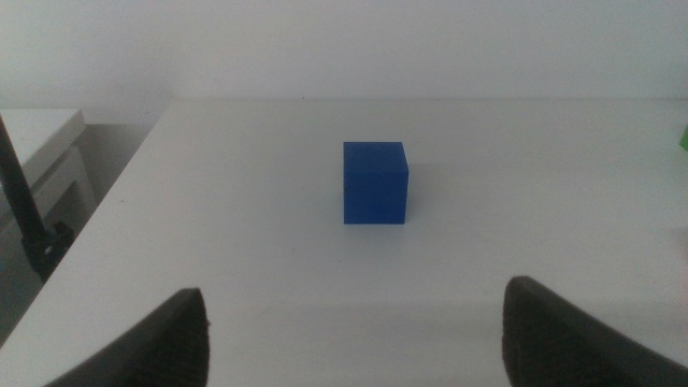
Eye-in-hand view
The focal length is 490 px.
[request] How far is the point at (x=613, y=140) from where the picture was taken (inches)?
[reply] About 21.1 inches
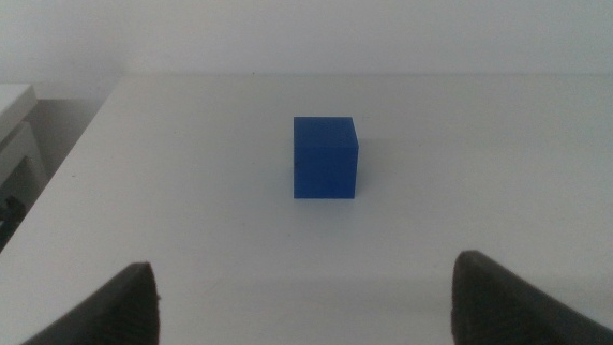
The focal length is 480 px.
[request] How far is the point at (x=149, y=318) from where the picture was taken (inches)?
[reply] About 4.4 inches
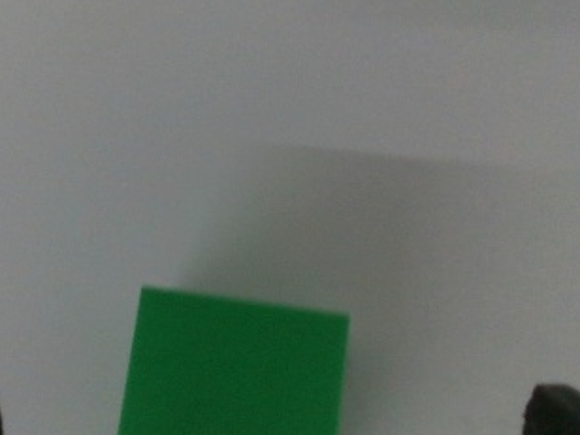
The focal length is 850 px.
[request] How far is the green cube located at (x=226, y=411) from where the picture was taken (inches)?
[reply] About 7.7 inches
